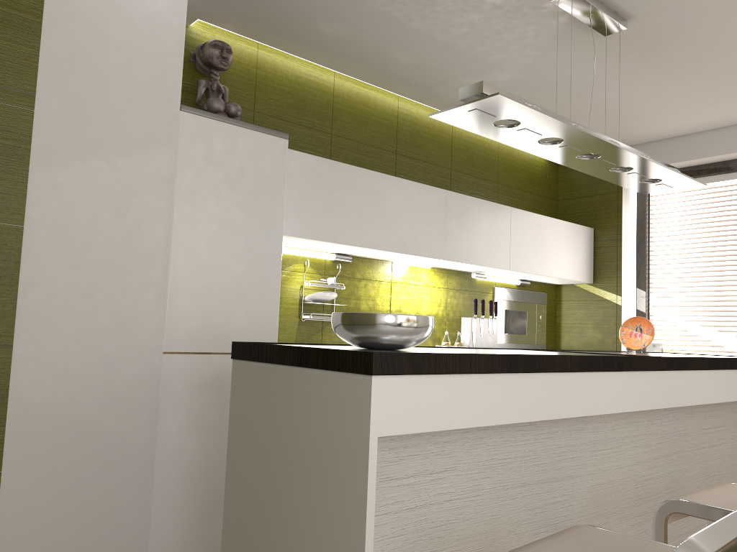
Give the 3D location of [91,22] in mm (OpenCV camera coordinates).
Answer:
(-1043, -956, 2406)

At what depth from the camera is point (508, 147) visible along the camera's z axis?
486 cm

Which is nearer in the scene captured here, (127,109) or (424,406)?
(424,406)

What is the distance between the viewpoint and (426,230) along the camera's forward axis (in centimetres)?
375

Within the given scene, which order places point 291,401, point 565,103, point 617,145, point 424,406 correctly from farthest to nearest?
point 565,103, point 617,145, point 291,401, point 424,406

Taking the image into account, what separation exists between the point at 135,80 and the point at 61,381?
3.89ft

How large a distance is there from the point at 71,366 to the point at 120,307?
0.27m

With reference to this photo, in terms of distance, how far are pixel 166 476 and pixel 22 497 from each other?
52 centimetres

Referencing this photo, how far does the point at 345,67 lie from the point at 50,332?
2.17 meters

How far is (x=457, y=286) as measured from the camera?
4.41m

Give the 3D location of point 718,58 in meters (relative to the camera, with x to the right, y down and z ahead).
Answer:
(1.81, -1.13, 3.30)

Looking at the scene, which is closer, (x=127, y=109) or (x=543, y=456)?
(x=543, y=456)

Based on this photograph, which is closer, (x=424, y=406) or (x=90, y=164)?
(x=424, y=406)

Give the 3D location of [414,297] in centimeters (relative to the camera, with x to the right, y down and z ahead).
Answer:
(30, 14, 413)

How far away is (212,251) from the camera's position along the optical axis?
270cm

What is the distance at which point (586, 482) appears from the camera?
2.42m

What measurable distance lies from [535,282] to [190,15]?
320 cm

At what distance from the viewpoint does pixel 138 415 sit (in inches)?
96.9

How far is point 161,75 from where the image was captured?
101 inches

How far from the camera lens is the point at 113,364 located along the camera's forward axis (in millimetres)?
2408

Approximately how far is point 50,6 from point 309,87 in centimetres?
156

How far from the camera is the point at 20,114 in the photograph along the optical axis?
87.9 inches

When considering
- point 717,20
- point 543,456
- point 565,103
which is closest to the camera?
point 543,456
